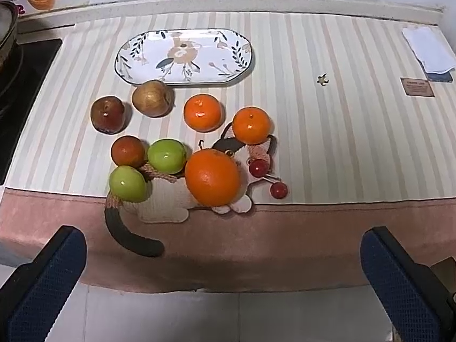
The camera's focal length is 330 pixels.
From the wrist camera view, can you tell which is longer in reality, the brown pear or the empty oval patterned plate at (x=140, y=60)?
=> the empty oval patterned plate
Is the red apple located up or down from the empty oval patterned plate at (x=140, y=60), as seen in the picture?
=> down
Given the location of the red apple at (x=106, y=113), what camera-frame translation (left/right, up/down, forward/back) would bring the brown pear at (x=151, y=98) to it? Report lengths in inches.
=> 2.9 inches left, 1.0 inches down, 0.5 inches back
